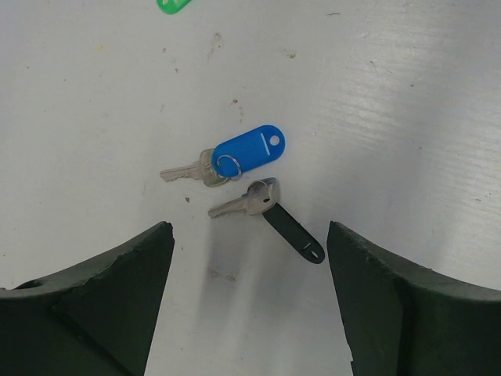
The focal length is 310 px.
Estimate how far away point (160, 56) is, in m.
0.206
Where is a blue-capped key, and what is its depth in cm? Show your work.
Pixel: (256, 148)
Endpoints: (213, 167), (282, 135)
Size in the image = √((282 − 213)² + (167 − 135)²) = 76 px
Actual size ≈ 4.8 cm
Distance from the camera = focal length × actual size / size in the image = 310 × 4.8 / 76 = 19.6 cm
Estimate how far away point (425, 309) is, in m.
0.064
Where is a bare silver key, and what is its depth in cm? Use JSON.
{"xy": [200, 170], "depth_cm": 20.3}
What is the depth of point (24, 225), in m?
0.271
